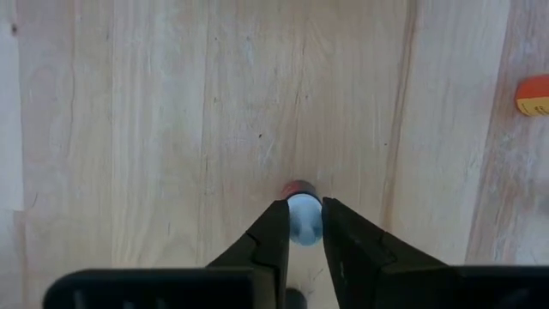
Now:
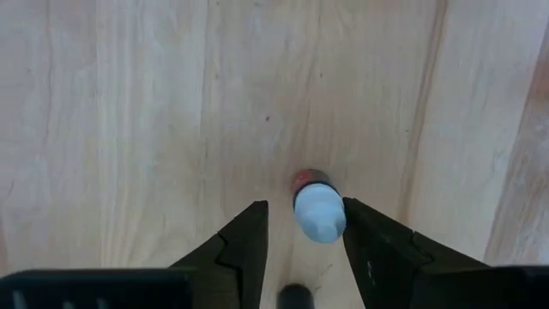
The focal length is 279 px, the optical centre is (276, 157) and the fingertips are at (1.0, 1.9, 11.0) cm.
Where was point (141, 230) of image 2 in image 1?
[148, 238]
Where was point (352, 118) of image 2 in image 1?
[335, 134]
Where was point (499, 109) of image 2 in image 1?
[467, 123]
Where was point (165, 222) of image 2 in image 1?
[169, 230]
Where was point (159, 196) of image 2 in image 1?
[165, 207]
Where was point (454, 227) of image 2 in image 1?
[435, 231]
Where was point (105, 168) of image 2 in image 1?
[117, 182]
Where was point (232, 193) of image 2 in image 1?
[230, 203]
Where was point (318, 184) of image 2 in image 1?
[302, 194]
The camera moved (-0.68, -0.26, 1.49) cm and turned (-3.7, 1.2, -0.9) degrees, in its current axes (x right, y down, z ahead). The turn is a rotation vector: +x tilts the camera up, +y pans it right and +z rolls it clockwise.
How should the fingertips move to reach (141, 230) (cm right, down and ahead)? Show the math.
Same point in image 1: (148, 238)
Lens distortion: small
With the camera's turn undone = (148, 238) rotated by (3.7, -1.2, 0.9) degrees = (142, 217)
Shift in y = 217 - 230 = -13 px
Pixels from centre = 217 - 157 = 60 px
Depth = (focal length * move down - pixels from centre * move ahead) / shift = (279 * (-0.26) - 60 * 1.49) / (-13) = (-72.54 - 89.4) / (-13) = -161.94 / (-13) = 12.5 cm
Right of the camera = (x - centre x) * depth / focal length = (141 - 276) * 12.5 / 279 = -6.0 cm
Down from the camera = (y - centre y) * depth / focal length = (230 - 157) * 12.5 / 279 = 3.3 cm
Offset = (right, down, depth) - fingertips = (-6.0, 3.3, 12.5) - (1.0, 1.9, 11.0) = (-7.0, 1.4, 1.5) cm
Is that point where the fingertips would close? no
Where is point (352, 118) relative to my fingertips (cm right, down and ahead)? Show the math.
Same point in image 1: (335, 134)
Lens distortion: small
With the camera's turn undone = (335, 134) rotated by (3.7, -1.2, 0.9) degrees = (330, 117)
Shift in x = 330 - 352 = -22 px
Pixels from centre = 330 - 276 = 54 px
Depth = (focal length * move right - pixels from centre * move ahead) / shift = (279 * (-0.68) - 54 * 1.49) / (-22) = (-189.72 - 80.46) / (-22) = -270.18 / (-22) = 12.3 cm
Right of the camera = (x - centre x) * depth / focal length = (352 - 276) * 12.3 / 279 = 3.4 cm
Down from the camera = (y - centre y) * depth / focal length = (118 - 157) * 12.3 / 279 = -1.7 cm
Offset = (right, down, depth) - fingertips = (3.4, -1.7, 12.3) - (1.0, 1.9, 11.0) = (2.4, -3.6, 1.3) cm
Is that point where the fingertips would close? no
